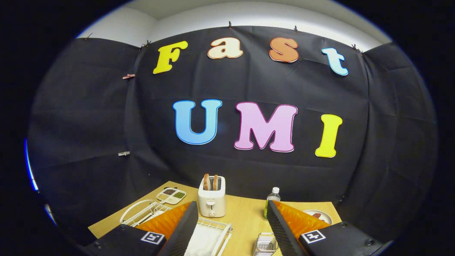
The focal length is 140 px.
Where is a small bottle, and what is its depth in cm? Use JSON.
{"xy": [275, 195], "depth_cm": 55.5}
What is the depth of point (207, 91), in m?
0.78
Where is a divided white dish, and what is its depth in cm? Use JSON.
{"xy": [171, 196], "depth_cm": 71.9}
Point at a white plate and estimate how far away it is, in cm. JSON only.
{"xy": [327, 218], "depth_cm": 50.4}
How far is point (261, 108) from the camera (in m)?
0.75
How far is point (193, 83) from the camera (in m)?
0.78
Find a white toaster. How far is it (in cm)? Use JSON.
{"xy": [212, 197], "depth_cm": 55.8}
